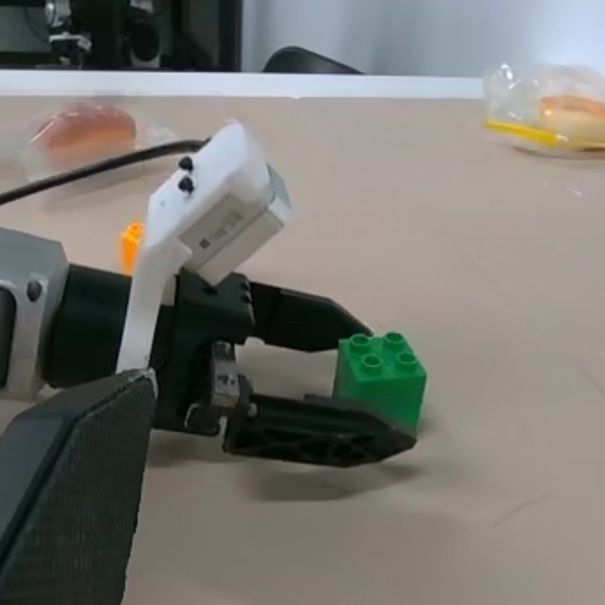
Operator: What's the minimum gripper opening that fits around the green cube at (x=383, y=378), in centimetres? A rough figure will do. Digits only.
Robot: 4
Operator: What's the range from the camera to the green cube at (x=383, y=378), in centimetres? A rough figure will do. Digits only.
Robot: 28
